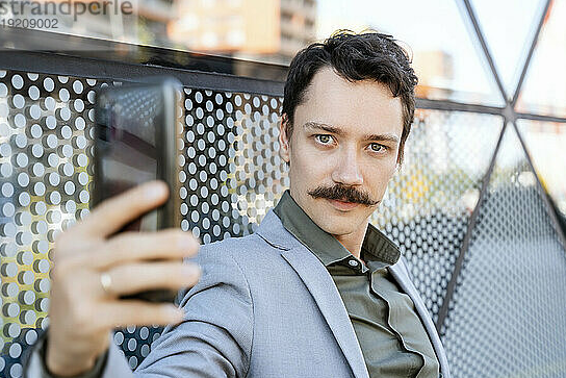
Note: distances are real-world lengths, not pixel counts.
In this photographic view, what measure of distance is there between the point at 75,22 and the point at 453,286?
149 cm

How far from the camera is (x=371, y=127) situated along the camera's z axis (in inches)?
54.4

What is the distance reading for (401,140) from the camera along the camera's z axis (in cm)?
155

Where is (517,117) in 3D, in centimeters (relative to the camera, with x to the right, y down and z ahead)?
(90, -27, 261)

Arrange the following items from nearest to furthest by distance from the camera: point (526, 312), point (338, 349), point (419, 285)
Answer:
1. point (338, 349)
2. point (419, 285)
3. point (526, 312)

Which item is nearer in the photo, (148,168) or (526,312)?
(148,168)

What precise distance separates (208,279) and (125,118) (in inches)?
21.3

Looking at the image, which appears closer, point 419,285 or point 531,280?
point 419,285

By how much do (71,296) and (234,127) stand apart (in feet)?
3.42

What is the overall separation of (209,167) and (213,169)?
0.5 inches

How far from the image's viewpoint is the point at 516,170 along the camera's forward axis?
8.52 ft

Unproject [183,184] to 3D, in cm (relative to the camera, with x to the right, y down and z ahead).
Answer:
(-22, -1, 151)

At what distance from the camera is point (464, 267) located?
2324mm

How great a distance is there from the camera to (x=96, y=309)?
24.1 inches

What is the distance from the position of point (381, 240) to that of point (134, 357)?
611mm

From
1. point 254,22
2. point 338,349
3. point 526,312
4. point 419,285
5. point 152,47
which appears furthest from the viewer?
point 526,312

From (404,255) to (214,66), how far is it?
88 cm

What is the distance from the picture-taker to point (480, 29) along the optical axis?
2393mm

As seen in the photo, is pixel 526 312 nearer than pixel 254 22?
No

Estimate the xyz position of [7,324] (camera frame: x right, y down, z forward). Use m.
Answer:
(-0.47, 0.23, 1.19)

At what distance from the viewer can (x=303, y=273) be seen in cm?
127

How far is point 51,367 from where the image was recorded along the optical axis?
67cm

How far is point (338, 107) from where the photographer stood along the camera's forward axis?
138 centimetres
